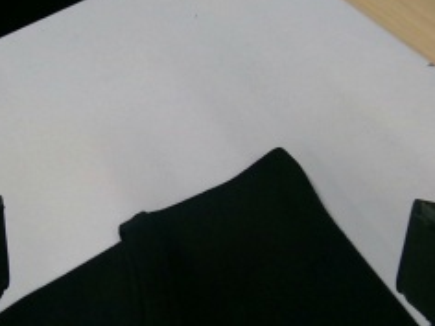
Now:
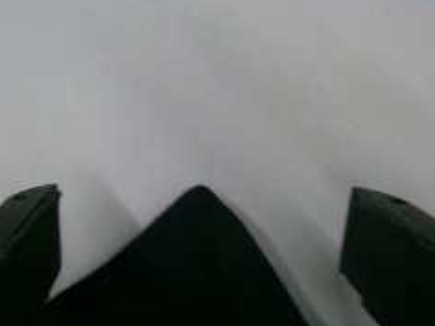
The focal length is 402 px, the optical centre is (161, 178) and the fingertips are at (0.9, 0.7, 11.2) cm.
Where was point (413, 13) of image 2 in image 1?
[408, 72]
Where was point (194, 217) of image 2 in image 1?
[272, 165]
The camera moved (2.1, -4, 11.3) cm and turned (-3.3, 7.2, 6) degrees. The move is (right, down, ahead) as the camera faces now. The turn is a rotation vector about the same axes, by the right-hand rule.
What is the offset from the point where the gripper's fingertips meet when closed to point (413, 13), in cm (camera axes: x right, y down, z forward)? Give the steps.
Match in image 1: (408, 72)
Lens distortion: small
Corrected for the turn = (408, 72) rotated by (3.3, -7.2, -6) degrees = (334, 33)
Shift in x = 334 - 413 = -79 px
Pixels from centre = 334 - 161 = 173 px
Depth = (focal length · move right - pixels from centre · move ahead) / shift = (402 · 2.1 - 173 · 11.3) / (-79) = (844.2 - 1954.9) / (-79) = -1110.7 / (-79) = 14.1 cm
Right of the camera = (x - centre x) · depth / focal length = (413 - 161) · 14.1 / 402 = 8.8 cm
Down from the camera = (y - centre y) · depth / focal length = (13 - 178) · 14.1 / 402 = -5.8 cm
From the fingertips = (right, down, depth) - fingertips = (8.8, -5.8, 14.1) - (0.9, 0.7, 11.2) = (7.9, -6.5, 2.9) cm
Between the fingers? no
